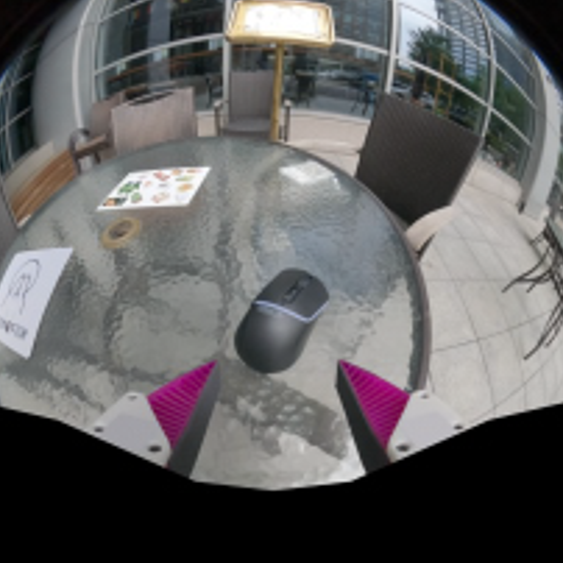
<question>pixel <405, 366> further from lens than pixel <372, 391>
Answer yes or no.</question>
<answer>yes</answer>
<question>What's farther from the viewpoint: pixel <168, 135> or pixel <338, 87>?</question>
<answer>pixel <338, 87></answer>
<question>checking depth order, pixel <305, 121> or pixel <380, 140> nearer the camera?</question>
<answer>pixel <380, 140></answer>
